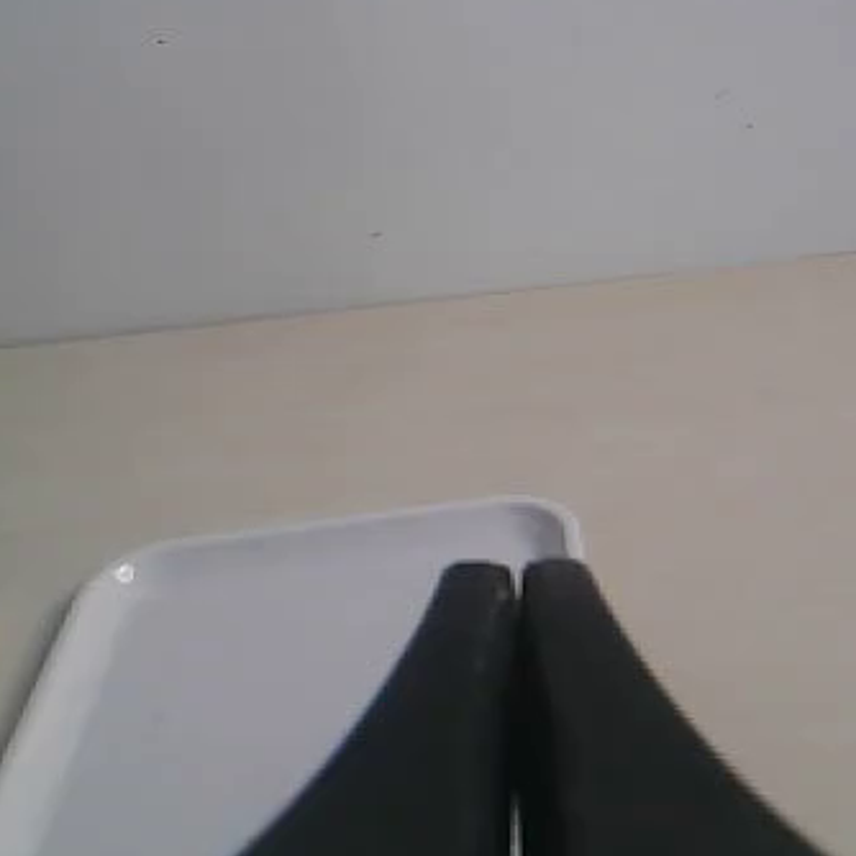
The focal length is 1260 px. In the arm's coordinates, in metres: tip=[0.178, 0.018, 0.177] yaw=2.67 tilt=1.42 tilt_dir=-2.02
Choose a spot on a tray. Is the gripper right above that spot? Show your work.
Tray: at (203, 726)
Spot straight below the gripper: below the image
Gap right in the image: about -0.130 m
Gap up in the image: about 0.208 m
Image right, in the arm's axes = (cos(yaw), sin(yaw)) = (cos(2.67), sin(2.67)) = (-0.891, 0.454)
Image up, in the arm's axes = (-sin(yaw), cos(yaw)) = (-0.454, -0.891)
Move = gap right * image right + gap up * image up = -0.130 * (-0.891, 0.454) + 0.208 * (-0.454, -0.891) = (0.021, -0.244) m
New position = tip + move = (0.178, 0.018) + (0.021, -0.244) = (0.199, -0.226) m
Distance to move = sqrt(0.021^2 + (-0.244)^2) = 0.245 m
Lined up (within 0.02 m)? 0.245 >= 0.02, so no
